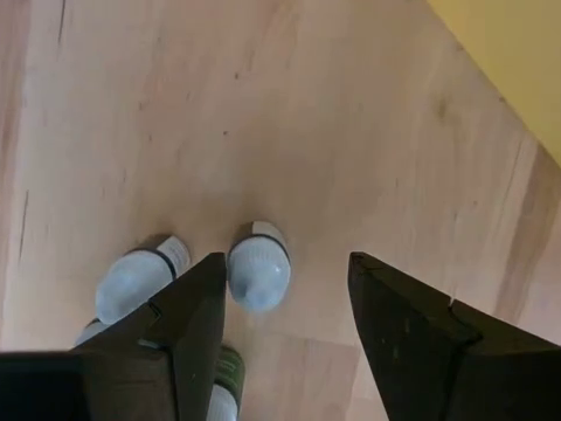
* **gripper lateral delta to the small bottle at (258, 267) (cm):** left: 1.0
